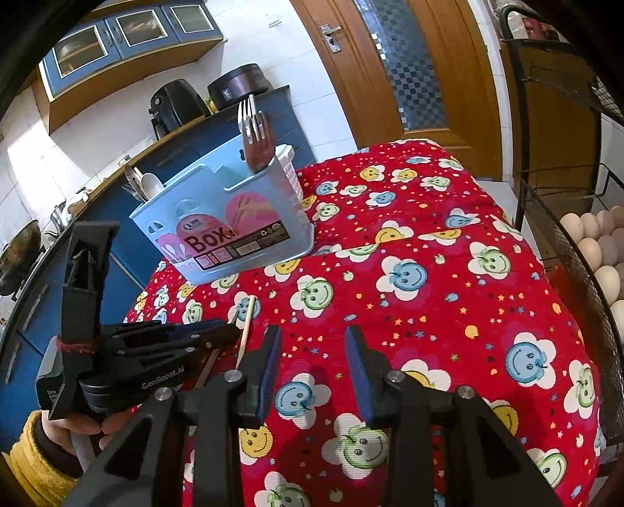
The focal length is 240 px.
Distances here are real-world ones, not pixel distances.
| point (480, 426) / point (419, 291) distance | 12 cm |
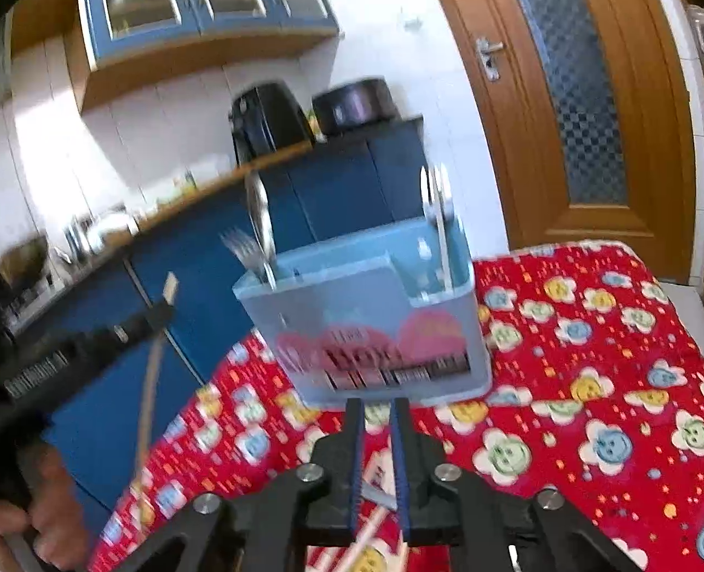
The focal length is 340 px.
| point (332, 380) / point (234, 519) distance | 23 cm |
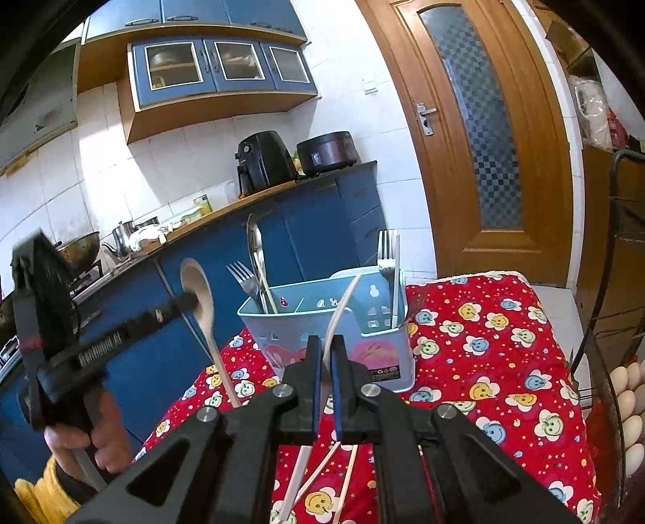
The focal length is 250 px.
| point (221, 293) / point (303, 437) distance | 70 cm |
